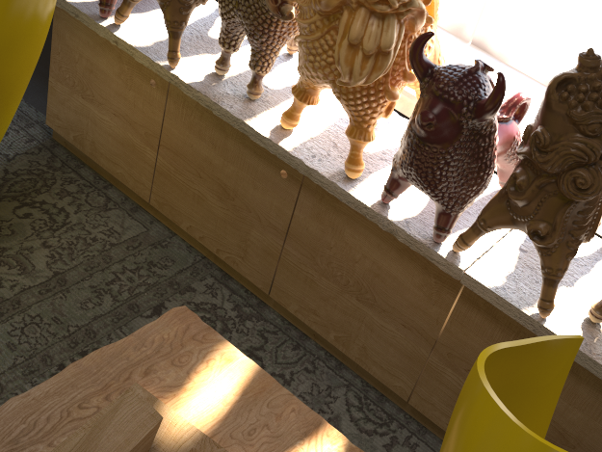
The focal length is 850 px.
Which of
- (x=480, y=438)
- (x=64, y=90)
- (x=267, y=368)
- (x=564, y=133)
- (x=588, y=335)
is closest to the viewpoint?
(x=480, y=438)

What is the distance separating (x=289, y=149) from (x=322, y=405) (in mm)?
629

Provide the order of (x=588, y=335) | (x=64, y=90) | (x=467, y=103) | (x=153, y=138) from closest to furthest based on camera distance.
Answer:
(x=467, y=103), (x=588, y=335), (x=153, y=138), (x=64, y=90)

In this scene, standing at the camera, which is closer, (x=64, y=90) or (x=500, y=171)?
(x=500, y=171)

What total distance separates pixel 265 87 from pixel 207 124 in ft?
0.57

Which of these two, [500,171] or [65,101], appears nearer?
[500,171]

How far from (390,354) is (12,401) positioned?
2.89 ft

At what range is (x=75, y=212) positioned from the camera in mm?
2413

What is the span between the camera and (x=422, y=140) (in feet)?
5.43

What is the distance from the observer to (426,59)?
1627mm

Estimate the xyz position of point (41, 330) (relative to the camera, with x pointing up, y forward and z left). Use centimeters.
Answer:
(-25, 207, 62)

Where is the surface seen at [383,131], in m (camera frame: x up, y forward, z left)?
(0.24, 2.12, -0.21)

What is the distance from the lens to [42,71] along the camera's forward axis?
115 inches

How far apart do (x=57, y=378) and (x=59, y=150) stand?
1159 mm

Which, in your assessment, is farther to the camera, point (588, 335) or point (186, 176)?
point (186, 176)

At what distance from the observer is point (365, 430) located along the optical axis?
2.06 m

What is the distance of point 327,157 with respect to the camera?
1972mm

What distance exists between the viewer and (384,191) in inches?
73.3

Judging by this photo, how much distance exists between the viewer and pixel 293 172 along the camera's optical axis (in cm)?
202

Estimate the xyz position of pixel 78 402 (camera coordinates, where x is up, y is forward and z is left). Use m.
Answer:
(-0.32, 1.57, 0.40)

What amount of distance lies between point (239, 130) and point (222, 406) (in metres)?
0.72

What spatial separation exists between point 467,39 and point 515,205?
43.2 inches

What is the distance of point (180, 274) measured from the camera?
7.62 ft
